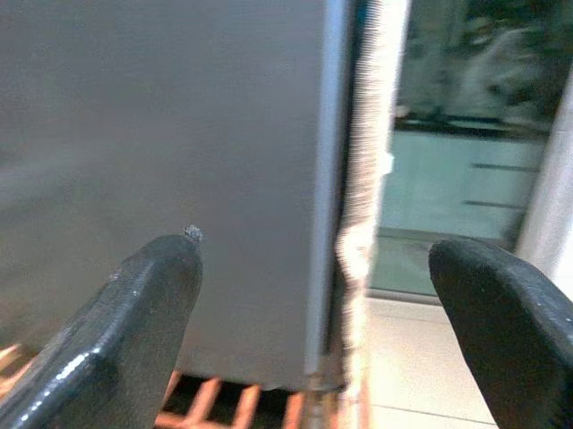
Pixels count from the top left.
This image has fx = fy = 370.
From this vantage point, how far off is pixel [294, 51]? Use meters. 0.248 meters
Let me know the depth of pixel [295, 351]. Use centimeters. 34.1 centimeters
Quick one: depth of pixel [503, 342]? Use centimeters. 6.9 centimeters
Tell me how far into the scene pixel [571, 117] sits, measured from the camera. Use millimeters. 1021 millimeters
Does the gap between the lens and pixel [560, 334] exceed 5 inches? no
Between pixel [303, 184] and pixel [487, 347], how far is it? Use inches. 8.5 inches
